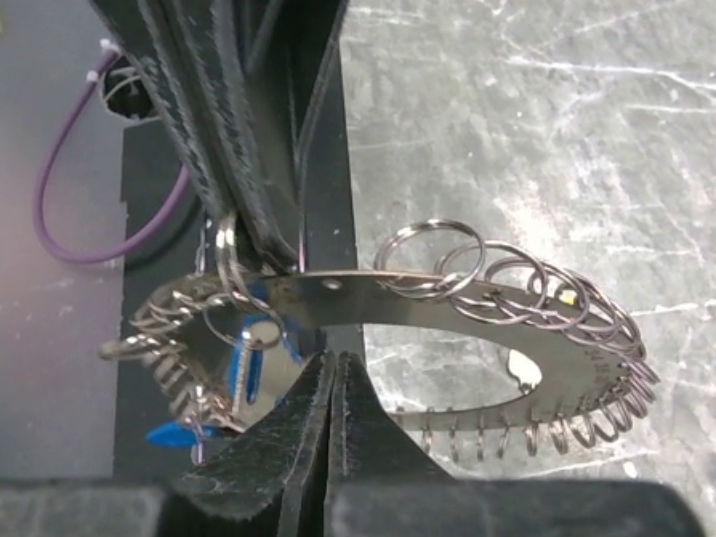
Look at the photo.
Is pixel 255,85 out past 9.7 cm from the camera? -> Yes.
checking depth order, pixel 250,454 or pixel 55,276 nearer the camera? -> pixel 250,454
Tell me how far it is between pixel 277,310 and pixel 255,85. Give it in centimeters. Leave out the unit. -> 4.9
